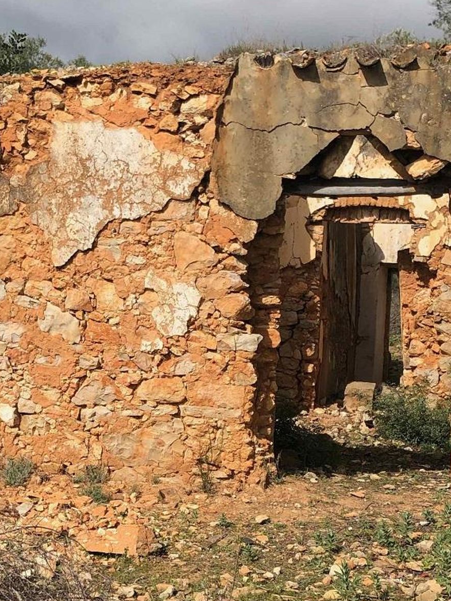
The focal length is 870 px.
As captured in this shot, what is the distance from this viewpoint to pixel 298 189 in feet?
22.8

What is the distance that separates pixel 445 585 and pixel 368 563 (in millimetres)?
553

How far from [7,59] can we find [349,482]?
7621 mm

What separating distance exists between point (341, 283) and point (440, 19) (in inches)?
301

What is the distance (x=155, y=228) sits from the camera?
6810 mm

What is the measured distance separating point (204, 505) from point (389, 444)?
368 centimetres

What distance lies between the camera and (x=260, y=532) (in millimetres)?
6070

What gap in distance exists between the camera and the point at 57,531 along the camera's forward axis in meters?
5.85

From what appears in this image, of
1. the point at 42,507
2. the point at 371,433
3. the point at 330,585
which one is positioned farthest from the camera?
the point at 371,433

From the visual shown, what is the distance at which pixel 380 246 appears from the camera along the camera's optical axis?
13.4 meters

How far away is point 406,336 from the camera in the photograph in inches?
466

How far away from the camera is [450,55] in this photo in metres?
6.56

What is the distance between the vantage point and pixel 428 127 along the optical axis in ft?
21.3

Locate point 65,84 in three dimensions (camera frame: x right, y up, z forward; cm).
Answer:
(-126, 168, 692)

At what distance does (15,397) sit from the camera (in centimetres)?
706

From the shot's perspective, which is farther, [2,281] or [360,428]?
[360,428]

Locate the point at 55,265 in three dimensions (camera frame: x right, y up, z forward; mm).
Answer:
(-1367, 277, 6936)

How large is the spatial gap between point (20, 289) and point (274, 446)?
2773 millimetres

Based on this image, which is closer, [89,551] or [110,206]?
[89,551]

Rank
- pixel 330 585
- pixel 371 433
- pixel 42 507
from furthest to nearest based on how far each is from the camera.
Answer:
pixel 371 433 > pixel 42 507 > pixel 330 585

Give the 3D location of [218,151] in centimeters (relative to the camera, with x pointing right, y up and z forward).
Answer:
(-6, 112, 675)

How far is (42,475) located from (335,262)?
23.7ft
